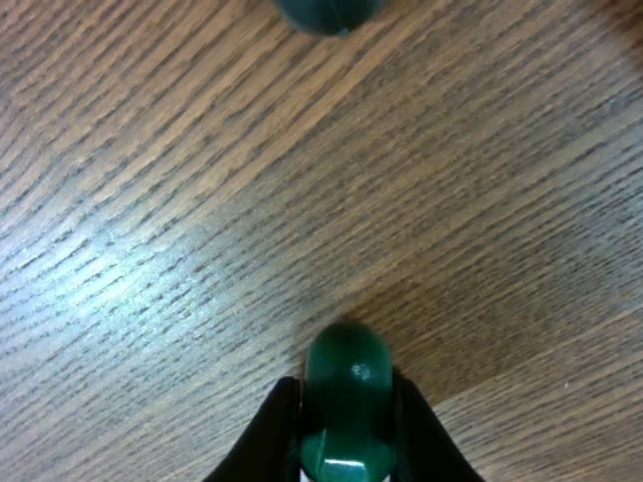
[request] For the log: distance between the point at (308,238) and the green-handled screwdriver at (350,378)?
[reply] 0.029 m
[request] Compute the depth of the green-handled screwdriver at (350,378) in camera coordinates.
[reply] 0.084 m
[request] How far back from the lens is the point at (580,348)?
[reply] 0.086 m
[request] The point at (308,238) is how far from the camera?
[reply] 0.090 m
